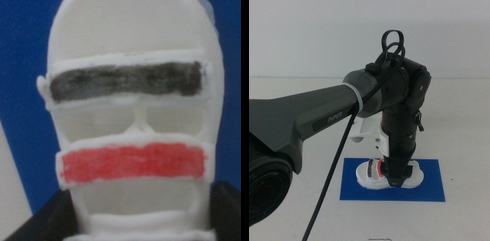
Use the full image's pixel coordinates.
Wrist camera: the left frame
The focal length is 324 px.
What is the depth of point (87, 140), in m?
0.080
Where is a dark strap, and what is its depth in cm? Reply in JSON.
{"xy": [127, 82], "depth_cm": 7.6}
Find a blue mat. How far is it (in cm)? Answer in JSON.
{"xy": [16, 86], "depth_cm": 13.8}
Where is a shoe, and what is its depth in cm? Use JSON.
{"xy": [132, 129], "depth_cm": 7.9}
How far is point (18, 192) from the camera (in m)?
0.157
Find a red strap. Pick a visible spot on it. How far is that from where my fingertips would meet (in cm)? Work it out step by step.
Where the fingertips would meet: pixel (148, 213), depth ≈ 11.9 cm
Red strap: pixel (132, 163), depth ≈ 7.5 cm
Ahead = object depth - fingertip depth = 7.5 - 11.9 = -4.4 cm
Right of the fingertips ≈ -0.5 cm
Down from the fingertips ≈ -2.3 cm
Straight-line distance = √(ahead² + right² + down²) = √((-4.4)² + (-0.5)² + (-2.3)²) = 5.0 cm
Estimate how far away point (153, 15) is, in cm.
8.0
